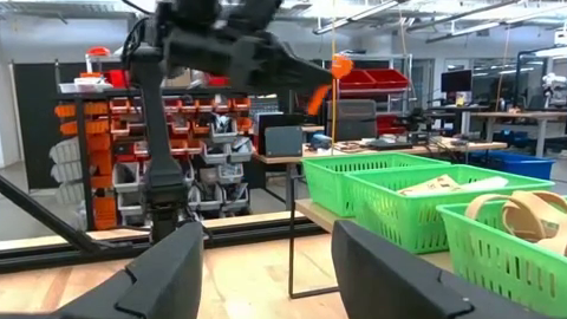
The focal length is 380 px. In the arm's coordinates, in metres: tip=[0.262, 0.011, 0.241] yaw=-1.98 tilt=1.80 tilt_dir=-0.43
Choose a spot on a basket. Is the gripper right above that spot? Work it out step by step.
Basket: pixel (554, 285)
Going straight down, the gripper lands: below the picture
Offset right in the picture: about 0.154 m
Offset up in the picture: about 0.082 m
Picture right, in the arm's axes = (cos(yaw), sin(yaw)) = (cos(-1.98), sin(-1.98)) = (-0.398, -0.917)
Picture up, in the arm's axes = (-sin(yaw), cos(yaw)) = (0.917, -0.398)
Move = offset right * picture right + offset up * picture up = 0.154 * (-0.398, -0.917) + 0.082 * (0.917, -0.398) = (0.014, -0.174) m
Goal = tip + move = (0.262, 0.011) + (0.014, -0.174) = (0.276, -0.163) m
Distance to move = sqrt(0.014^2 + (-0.174)^2) = 0.175 m
Lined up (within 0.02 m)? 0.175 >= 0.02, so no
